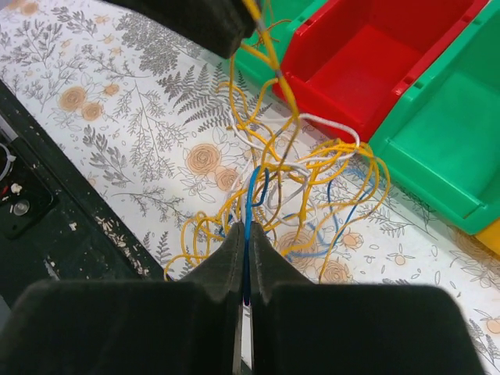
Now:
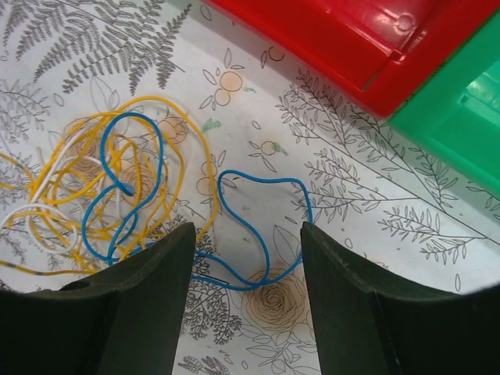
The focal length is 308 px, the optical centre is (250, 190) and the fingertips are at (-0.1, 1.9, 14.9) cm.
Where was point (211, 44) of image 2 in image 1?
[279, 120]
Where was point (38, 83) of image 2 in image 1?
[185, 126]
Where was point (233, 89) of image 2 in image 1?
[287, 140]
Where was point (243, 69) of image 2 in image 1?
[293, 132]
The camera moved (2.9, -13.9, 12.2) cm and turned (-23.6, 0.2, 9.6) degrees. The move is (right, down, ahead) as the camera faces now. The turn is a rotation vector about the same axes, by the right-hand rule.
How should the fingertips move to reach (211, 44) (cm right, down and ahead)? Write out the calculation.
Same point in image 1: (279, 120)
Lens distortion: small
Corrected for the turn = (279, 120) rotated by (23.6, -0.2, -9.6) degrees = (257, -42)
Parallax in y = -42 - 44 = -86 px
Pixels from centre = -42 - 190 = -232 px
Depth = (focal length * move down - pixels from centre * move ahead) / parallax = (308 * (-13.9) - (-232) * 12.2) / (-86) = (-4281.2 - (-2830.4)) / (-86) = -1450.8 / (-86) = 16.9 cm
Right of the camera = (x - centre x) * depth / focal length = (211 - 250) * 16.9 / 308 = -2.1 cm
Down from the camera = (y - centre y) * depth / focal length = (44 - 190) * 16.9 / 308 = -8.0 cm
Offset = (right, down, depth) - fingertips = (-2.1, -8.0, 16.9) - (-0.1, 1.9, 14.9) = (-2.0, -9.9, 2.0) cm
Between the fingers? no
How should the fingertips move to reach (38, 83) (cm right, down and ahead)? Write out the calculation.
Same point in image 1: (185, 126)
Lens distortion: small
Corrected for the turn = (185, 126) rotated by (23.6, -0.2, -9.6) degrees = (148, -12)
Parallax in x = 148 - 38 = 110 px
Pixels from centre = 148 - 250 = -102 px
Depth = (focal length * move right - pixels from centre * move ahead) / parallax = (308 * 2.9 - (-102) * 12.2) / 110 = (893.2 - (-1244.4)) / 110 = 2137.6 / 110 = 19.4 cm
Right of the camera ≈ -13.5 cm
Down from the camera ≈ -6.8 cm
Offset = (right, down, depth) - fingertips = (-13.5, -6.8, 19.4) - (-0.1, 1.9, 14.9) = (-13.4, -8.7, 4.5) cm
Between the fingers? no
